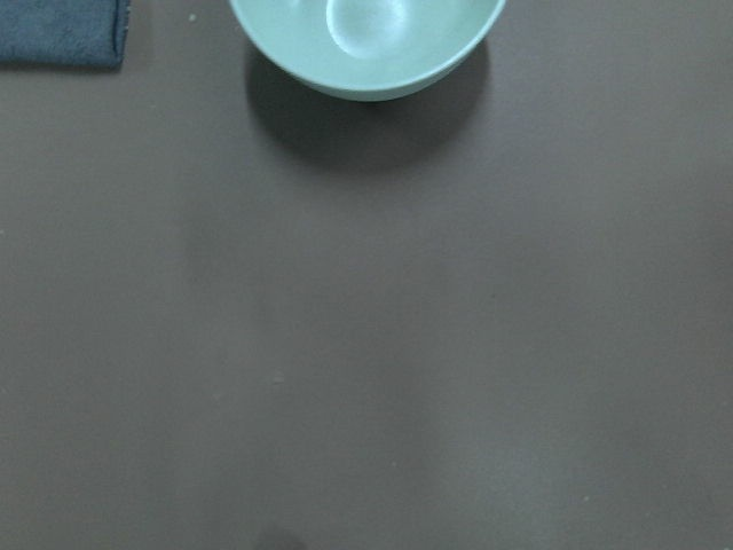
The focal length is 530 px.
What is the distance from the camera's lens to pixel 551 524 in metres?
0.273

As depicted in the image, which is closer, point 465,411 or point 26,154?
point 465,411

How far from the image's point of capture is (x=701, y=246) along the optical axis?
276mm

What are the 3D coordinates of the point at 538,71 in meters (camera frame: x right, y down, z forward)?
(0.093, -0.109, 0.287)

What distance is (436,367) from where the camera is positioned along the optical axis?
28.2cm

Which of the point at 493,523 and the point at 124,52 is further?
the point at 124,52

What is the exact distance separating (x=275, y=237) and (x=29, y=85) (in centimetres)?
17.2

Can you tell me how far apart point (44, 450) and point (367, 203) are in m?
0.226

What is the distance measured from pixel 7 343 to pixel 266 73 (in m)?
0.211

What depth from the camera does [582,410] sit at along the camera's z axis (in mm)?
276

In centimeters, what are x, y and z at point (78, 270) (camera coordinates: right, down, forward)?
(-16.3, -0.1, 29.8)

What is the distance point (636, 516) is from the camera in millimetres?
271

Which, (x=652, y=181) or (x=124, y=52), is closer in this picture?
(x=652, y=181)

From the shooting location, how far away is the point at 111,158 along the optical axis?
0.986ft

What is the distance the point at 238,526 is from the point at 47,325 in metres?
0.154

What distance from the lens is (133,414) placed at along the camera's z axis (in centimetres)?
29.1

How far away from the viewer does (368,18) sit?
290 millimetres

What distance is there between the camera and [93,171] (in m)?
0.301

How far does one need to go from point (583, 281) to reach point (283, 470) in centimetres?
18.9

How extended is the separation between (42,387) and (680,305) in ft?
1.144

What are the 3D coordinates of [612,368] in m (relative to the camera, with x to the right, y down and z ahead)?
(0.127, 0.050, 0.276)
